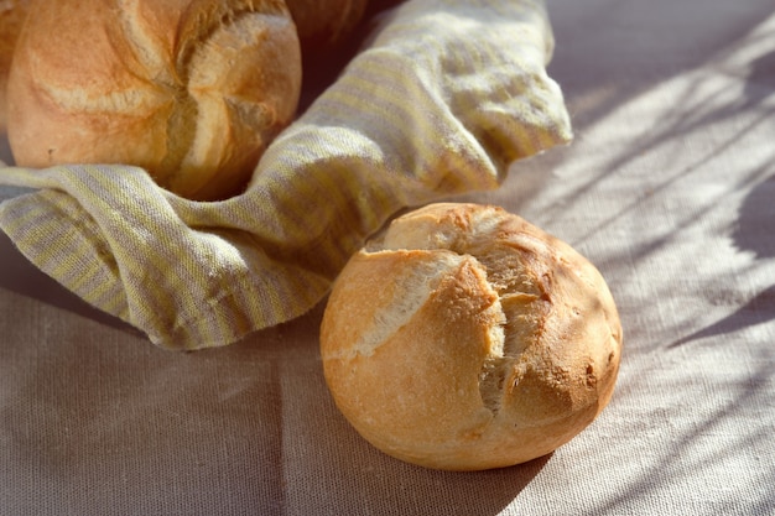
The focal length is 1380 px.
width of the round golden bread roll at (469,339) = 10cm
